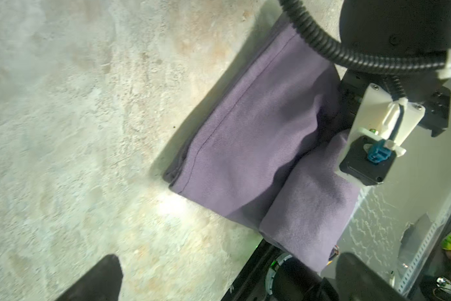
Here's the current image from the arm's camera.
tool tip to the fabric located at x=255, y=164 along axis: 16.3 centimetres
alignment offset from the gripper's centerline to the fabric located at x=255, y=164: right by 3.2 centimetres, down by 6.4 centimetres
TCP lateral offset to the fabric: right by 3.2 centimetres
